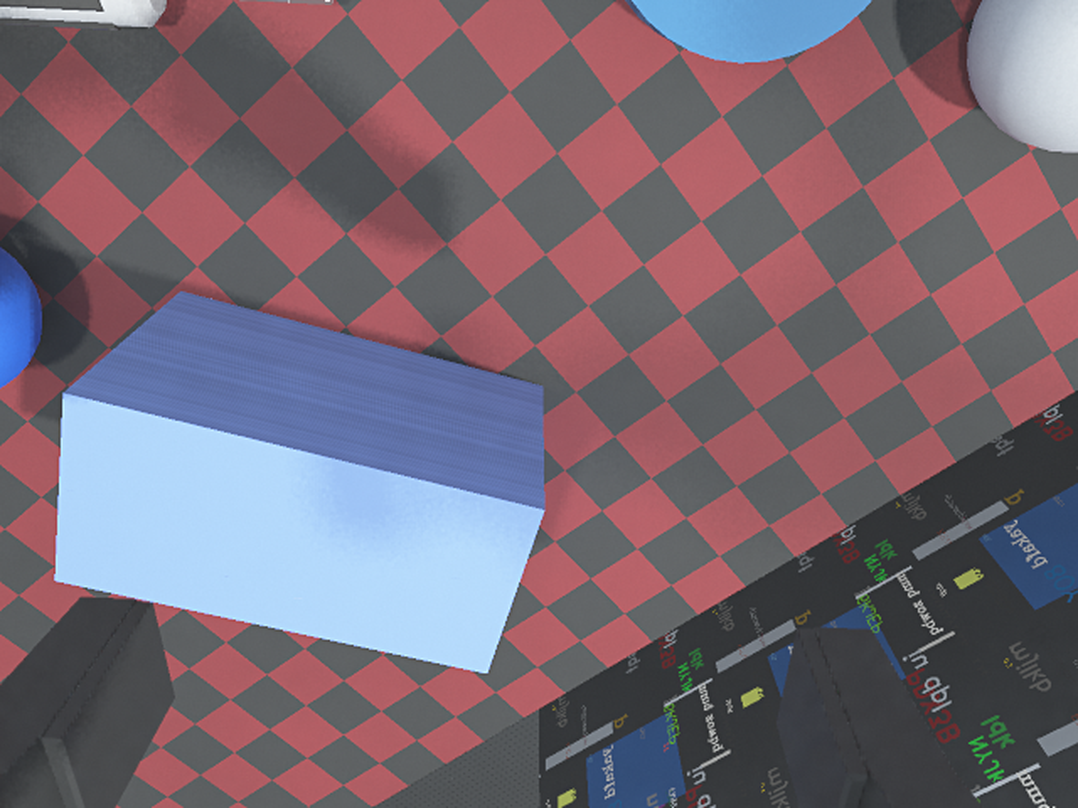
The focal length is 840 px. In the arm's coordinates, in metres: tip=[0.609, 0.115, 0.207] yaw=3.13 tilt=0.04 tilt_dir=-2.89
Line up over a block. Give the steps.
Block: pixel (302, 482)
Spot straight below the gripper: (505, 319)
Error right in the image ≈ -0.044 m
Error up in the image ≈ -0.016 m
Image right, in the arm's axes = (cos(yaw), sin(yaw)) = (cos(3.13), sin(3.13)) = (-1.000, 0.012)
Image up, in the arm's axes = (-sin(yaw), cos(yaw)) = (-0.012, -1.000)
Move = error right × image right + error up × image up = -0.044 × (-1.000, 0.012) + (-0.016) × (-0.012, -1.000) = (0.044, 0.015) m
Target = tip + move = (0.609, 0.115) + (0.044, 0.015) = (0.653, 0.130) m
Distance to move = √(0.044² + 0.015²) = 0.046 m
Lined up to begin with (within 0.02 m)? 0.046 ≥ 0.02, so no
